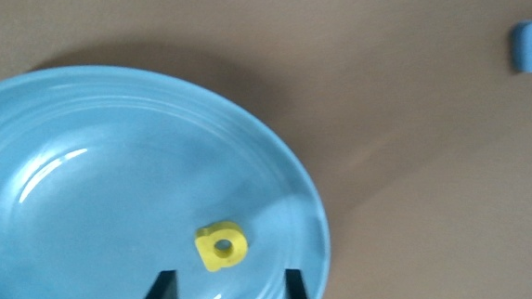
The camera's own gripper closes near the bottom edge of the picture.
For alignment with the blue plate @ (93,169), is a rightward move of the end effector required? no
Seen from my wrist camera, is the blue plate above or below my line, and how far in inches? up: 2.1 inches
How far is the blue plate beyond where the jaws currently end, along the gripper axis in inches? approximately 0.3 inches
